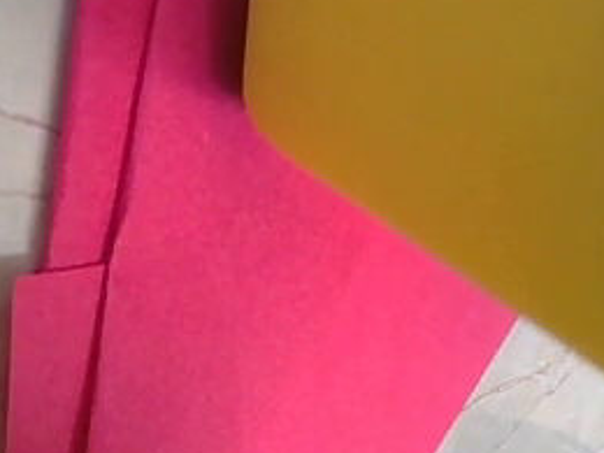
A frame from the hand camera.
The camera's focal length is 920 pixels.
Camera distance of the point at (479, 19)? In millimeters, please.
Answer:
54 millimeters
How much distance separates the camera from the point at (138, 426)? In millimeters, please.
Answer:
73 millimeters
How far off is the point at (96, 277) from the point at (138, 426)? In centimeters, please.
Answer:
1.4 centimeters
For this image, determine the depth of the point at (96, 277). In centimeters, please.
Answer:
6.6 centimeters
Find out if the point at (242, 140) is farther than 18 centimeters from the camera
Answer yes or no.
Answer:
no
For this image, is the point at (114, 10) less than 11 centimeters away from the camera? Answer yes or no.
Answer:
yes
